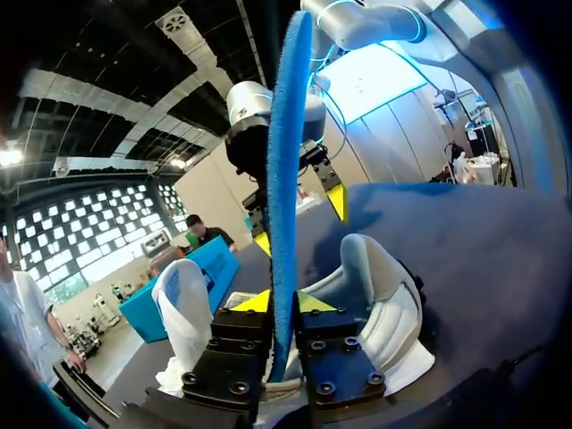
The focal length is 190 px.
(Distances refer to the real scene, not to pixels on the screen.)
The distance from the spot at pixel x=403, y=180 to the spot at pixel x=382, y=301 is 2497 mm.
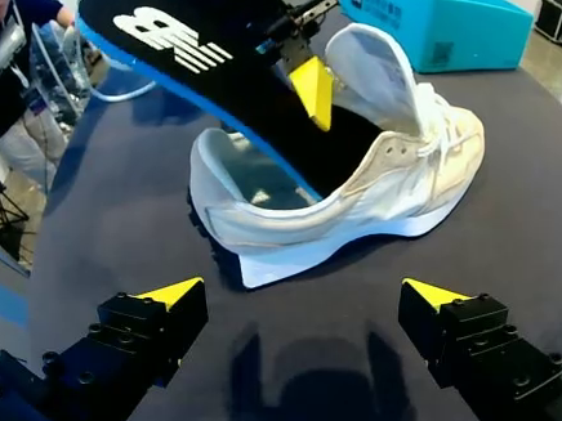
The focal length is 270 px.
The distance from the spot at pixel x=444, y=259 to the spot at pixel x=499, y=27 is 438 mm.
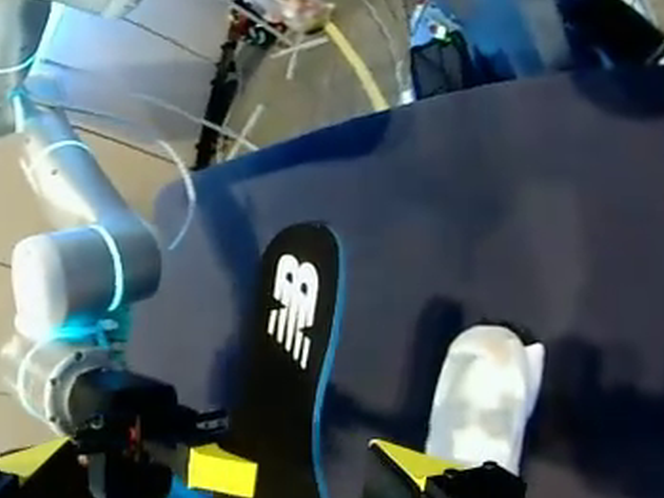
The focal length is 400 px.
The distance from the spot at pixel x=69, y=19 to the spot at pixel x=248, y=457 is 2489 mm.
